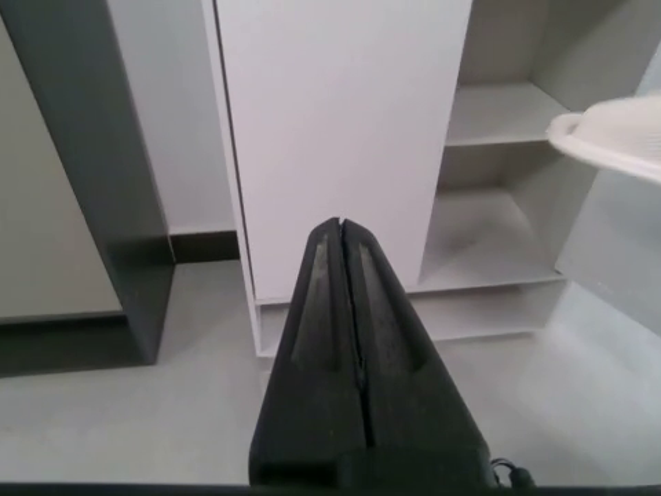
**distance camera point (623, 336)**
Roughly 81.2 cm.

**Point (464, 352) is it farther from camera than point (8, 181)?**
Yes.

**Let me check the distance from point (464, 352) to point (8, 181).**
Roughly 71.2 cm.

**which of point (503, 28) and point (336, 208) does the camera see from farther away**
Point (503, 28).

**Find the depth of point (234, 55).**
Roughly 44.7 cm.

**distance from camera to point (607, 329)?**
Roughly 82.2 cm.

